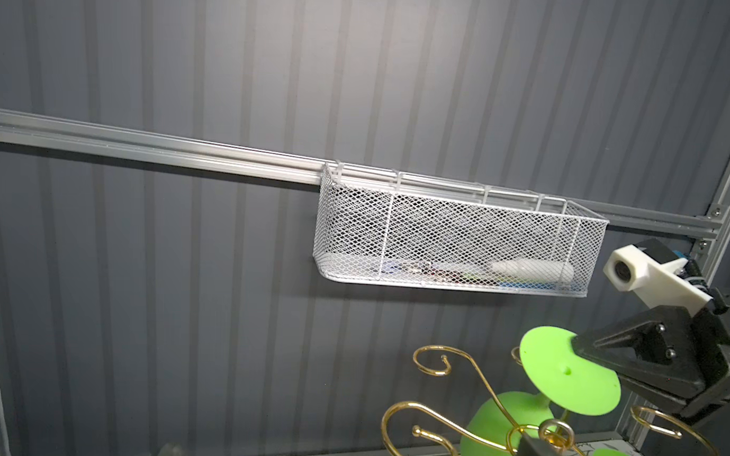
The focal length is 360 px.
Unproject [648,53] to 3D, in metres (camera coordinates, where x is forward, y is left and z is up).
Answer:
(0.598, -0.442, 0.253)

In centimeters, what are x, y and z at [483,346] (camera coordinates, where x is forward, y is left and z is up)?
(66.1, -21.8, -20.9)

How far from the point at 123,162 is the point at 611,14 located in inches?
27.82

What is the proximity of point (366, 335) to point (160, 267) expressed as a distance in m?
0.326

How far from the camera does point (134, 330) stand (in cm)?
48.4

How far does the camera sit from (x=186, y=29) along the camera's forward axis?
0.426 metres

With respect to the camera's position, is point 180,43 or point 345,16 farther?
point 345,16

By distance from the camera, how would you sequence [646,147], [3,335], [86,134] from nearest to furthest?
1. [86,134]
2. [3,335]
3. [646,147]

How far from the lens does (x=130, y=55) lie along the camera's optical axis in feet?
1.365

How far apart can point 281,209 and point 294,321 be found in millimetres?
168

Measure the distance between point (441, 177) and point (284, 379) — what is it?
0.395 metres

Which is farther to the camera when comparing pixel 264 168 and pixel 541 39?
pixel 541 39

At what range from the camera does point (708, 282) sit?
0.721 metres

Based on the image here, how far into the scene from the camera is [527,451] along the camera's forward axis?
0.289 feet

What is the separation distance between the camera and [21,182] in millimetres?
410

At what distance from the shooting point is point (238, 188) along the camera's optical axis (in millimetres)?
479

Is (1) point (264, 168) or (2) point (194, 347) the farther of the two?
(2) point (194, 347)

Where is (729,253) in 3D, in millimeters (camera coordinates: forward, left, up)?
(705, -691, -49)

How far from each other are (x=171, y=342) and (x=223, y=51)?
1.243 feet

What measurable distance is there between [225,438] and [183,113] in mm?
477

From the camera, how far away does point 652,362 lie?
290 millimetres

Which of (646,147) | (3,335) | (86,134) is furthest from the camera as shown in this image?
(646,147)

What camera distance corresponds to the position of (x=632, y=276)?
1.112ft
